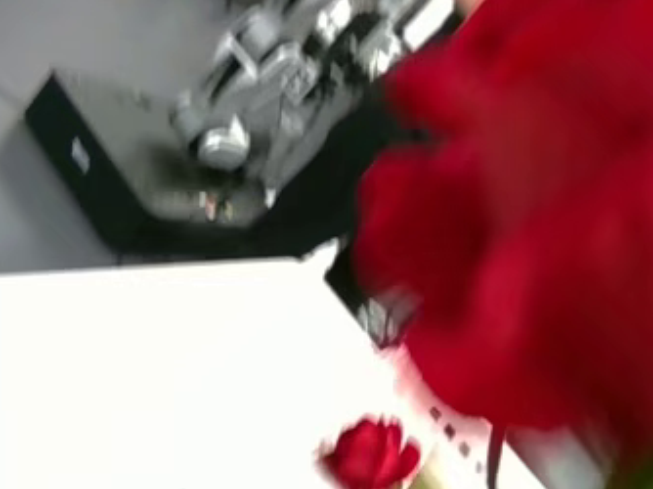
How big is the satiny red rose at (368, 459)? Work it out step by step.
True span ≈ 7.8 cm
Edges: (338, 483), (401, 434)
Span in the image = √((401 - 338)² + (483 - 434)²) = 80 px
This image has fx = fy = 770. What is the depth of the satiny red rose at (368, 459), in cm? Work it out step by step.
Distance from the camera = focal length × true span / span in the image = 770 × 7.8 / 80 = 75.1 cm
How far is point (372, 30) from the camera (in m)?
2.286
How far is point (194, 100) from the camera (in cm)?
237.4
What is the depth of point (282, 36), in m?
2.210
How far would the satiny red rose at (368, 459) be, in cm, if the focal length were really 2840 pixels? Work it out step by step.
Distance from the camera = focal length × true span / span in the image = 2840 × 7.8 / 80 = 276.9 cm
